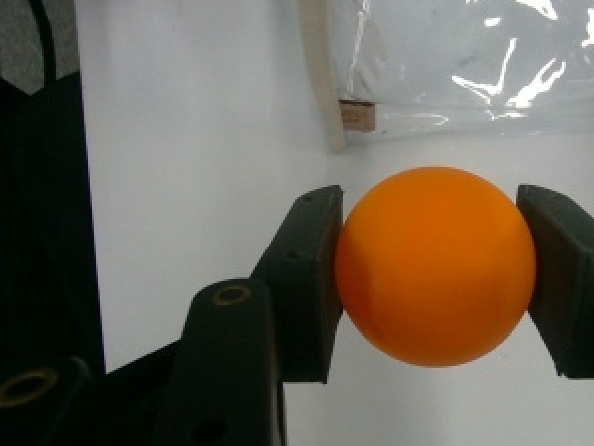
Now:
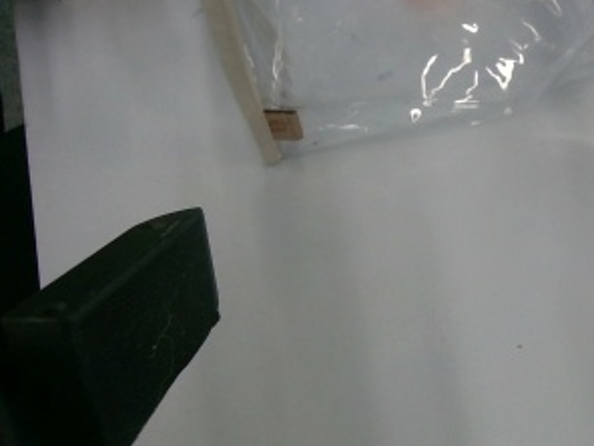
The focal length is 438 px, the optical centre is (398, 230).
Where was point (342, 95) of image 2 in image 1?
[417, 80]
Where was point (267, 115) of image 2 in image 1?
[342, 106]
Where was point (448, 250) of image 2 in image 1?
hidden
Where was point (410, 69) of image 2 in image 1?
[496, 56]
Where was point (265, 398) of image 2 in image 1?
[315, 394]
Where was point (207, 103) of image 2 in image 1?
[271, 77]
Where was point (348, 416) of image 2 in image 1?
[397, 422]
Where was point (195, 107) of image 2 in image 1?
[258, 81]
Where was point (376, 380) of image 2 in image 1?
[429, 389]
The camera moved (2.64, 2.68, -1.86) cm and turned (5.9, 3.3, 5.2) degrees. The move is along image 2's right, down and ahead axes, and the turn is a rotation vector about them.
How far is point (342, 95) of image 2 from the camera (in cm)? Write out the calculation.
Match in image 1: (417, 80)
Lens distortion: small
With the camera's turn undone = (417, 80) rotated by (-5.9, -3.3, -5.2) degrees = (380, 129)
Parallax in x = 380 - 342 = 38 px
Pixels from centre = 380 - 398 = -18 px
Depth = (focal length * move right - pixels from centre * move ahead) / parallax = (438 * 2.64 - (-18) * (-1.86)) / 38 = (1156.32 - 33.48) / 38 = 1122.84 / 38 = 29.5 cm
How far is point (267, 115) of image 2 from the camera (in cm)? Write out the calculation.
Match in image 1: (342, 106)
Lens distortion: small
With the camera's turn undone = (342, 106) rotated by (-5.9, -3.3, -5.2) degrees = (309, 159)
Parallax in y = 159 - 115 = 44 px
Pixels from centre = 159 - 230 = -71 px
Depth = (focal length * move down - pixels from centre * move ahead) / parallax = (438 * 2.68 - (-71) * (-1.86)) / 44 = (1173.84 - 132.06) / 44 = 1041.78 / 44 = 23.7 cm
